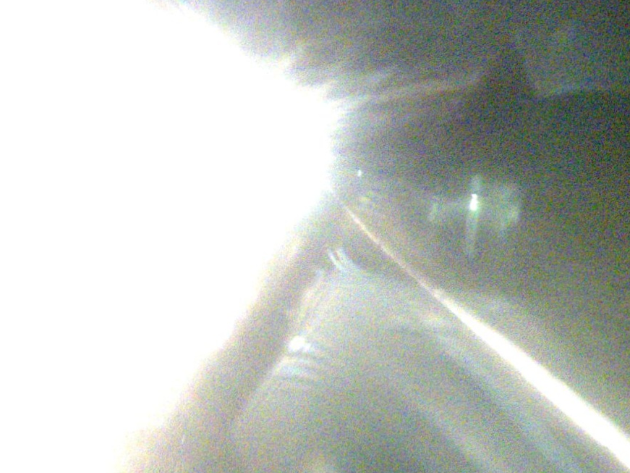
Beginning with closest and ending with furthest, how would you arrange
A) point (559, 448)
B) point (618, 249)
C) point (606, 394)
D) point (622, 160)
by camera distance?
point (559, 448), point (606, 394), point (618, 249), point (622, 160)

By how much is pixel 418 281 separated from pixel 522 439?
12496mm

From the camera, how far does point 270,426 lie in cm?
1257

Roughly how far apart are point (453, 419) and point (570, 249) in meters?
13.8

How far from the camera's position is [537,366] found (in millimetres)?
16037

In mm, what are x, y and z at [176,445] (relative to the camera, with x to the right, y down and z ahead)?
(-658, 981, 11789)

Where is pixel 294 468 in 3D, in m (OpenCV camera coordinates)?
(-0.09, 1.02, 11.09)

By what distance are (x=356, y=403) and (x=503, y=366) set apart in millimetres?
2657

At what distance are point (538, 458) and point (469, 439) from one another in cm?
66

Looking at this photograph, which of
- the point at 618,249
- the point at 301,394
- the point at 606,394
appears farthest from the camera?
the point at 618,249

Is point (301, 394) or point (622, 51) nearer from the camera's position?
point (301, 394)

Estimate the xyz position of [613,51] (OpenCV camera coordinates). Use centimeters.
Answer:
(532, -329, 4425)

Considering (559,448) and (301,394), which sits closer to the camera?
(559,448)

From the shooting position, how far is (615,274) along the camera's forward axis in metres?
21.7

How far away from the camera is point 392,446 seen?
11.7m

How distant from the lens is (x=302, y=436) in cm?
1202

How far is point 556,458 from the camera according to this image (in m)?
11.6

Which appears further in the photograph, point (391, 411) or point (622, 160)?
point (622, 160)

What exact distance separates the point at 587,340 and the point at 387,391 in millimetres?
2021

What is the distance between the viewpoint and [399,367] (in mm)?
15871

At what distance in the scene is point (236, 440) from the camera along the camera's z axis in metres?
12.1

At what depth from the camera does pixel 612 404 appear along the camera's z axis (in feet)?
41.5

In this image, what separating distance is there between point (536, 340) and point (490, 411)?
321cm
